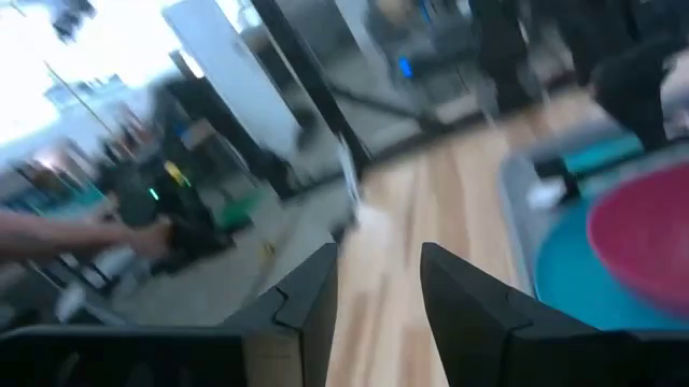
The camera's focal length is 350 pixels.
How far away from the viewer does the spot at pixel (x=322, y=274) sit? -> Around 8.1 cm.
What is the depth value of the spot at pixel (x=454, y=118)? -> Around 79.2 cm.
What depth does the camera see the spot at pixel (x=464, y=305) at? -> Around 7.5 cm.
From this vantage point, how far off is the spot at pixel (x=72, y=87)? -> Around 364.9 cm.
